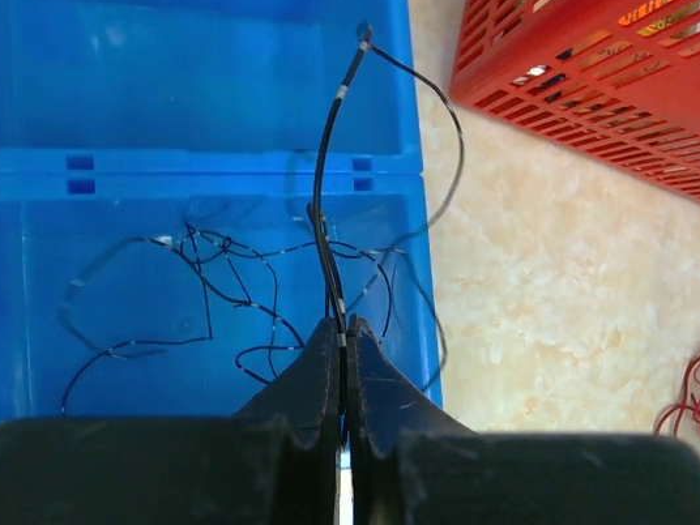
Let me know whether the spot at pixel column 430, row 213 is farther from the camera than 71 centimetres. No
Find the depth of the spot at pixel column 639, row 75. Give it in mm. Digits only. 313
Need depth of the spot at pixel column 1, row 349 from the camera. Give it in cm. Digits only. 26.4
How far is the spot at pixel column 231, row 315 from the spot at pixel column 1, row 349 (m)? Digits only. 0.133
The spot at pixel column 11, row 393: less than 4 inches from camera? No
